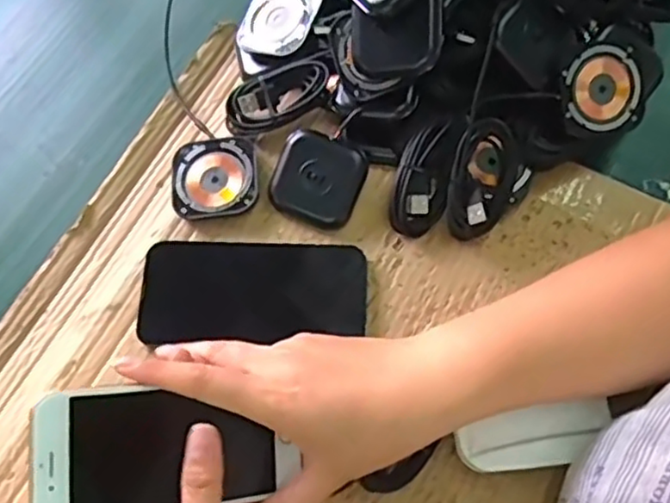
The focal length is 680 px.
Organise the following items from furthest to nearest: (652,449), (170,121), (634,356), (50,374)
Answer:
(170,121) > (50,374) > (634,356) > (652,449)

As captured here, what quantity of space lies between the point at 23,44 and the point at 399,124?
0.318 m

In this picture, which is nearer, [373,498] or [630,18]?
[373,498]

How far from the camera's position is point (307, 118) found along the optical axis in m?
0.486

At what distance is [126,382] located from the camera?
0.333m

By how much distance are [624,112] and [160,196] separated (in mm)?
321

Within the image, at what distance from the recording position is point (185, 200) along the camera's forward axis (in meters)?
0.464

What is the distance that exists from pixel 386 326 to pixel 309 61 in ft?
0.622

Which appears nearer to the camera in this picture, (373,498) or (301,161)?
(373,498)

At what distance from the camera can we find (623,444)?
1.076 feet

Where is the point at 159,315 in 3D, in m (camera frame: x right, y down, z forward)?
(-0.112, 0.041, 0.432)

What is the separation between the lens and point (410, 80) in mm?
439

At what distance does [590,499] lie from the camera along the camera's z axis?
32.7 cm

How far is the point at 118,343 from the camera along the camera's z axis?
0.437m

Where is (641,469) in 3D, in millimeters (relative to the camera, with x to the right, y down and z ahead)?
(137, 98, 302)

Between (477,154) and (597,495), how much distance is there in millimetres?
233

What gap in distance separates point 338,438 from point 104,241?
23.5cm

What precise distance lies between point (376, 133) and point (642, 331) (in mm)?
216

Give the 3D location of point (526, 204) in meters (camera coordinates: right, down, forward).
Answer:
(0.131, -0.032, 0.462)

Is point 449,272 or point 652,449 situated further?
point 449,272

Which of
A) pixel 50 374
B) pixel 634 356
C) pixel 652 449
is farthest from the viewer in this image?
pixel 50 374

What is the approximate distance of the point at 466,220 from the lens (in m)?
0.441

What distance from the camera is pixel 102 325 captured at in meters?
0.442
